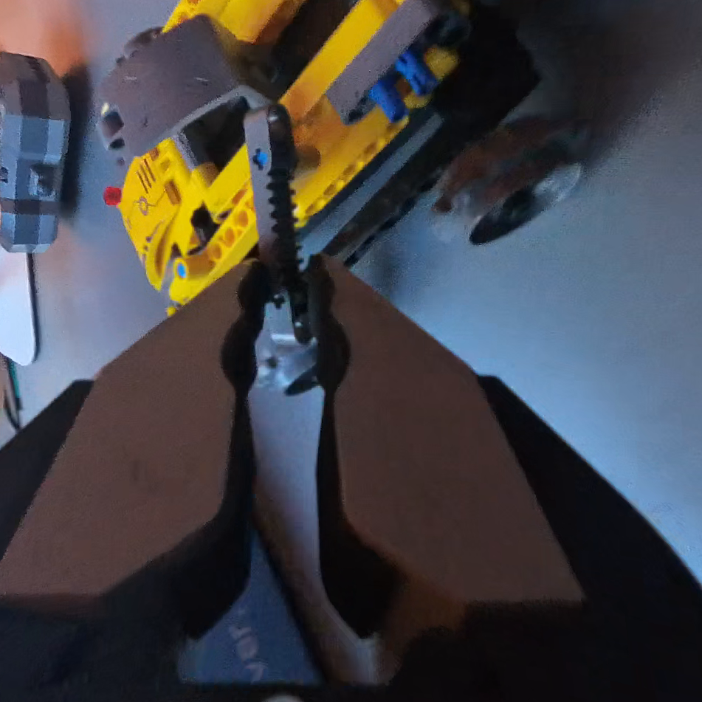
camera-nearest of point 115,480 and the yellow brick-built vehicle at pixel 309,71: point 115,480
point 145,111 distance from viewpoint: 13.9 centimeters
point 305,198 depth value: 14.4 centimeters
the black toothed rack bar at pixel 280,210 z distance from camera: 12.7 centimeters
